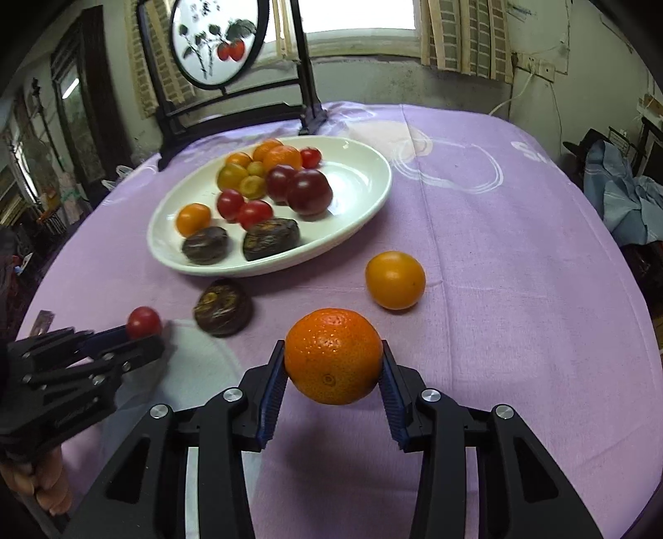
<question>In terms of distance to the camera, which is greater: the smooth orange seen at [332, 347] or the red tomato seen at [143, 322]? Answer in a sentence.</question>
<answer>Between the smooth orange seen at [332, 347] and the red tomato seen at [143, 322], the object deeper in the scene is the red tomato.</answer>
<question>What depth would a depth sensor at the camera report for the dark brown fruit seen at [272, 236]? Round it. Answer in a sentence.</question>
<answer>Along the camera's viewing axis, the dark brown fruit seen at [272, 236] is 17 cm out.</answer>
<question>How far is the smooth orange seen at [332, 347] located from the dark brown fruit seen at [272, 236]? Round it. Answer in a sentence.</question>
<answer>The straight-line distance between the smooth orange seen at [332, 347] and the dark brown fruit seen at [272, 236] is 10 cm.</answer>
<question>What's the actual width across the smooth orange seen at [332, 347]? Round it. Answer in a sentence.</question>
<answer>The physical width of the smooth orange seen at [332, 347] comes out to 4 cm.</answer>
